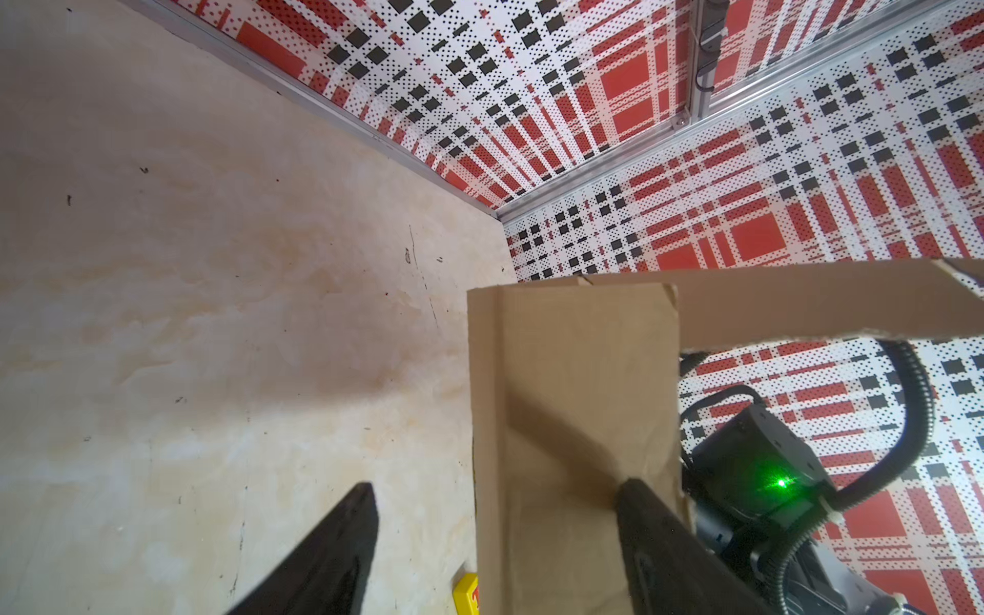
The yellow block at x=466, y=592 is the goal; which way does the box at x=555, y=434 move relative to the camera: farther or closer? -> farther
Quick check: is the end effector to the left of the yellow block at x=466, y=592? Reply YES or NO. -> NO
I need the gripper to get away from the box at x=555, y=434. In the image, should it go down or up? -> down
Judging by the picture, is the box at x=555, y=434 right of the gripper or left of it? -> right
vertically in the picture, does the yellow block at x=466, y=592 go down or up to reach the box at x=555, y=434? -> up
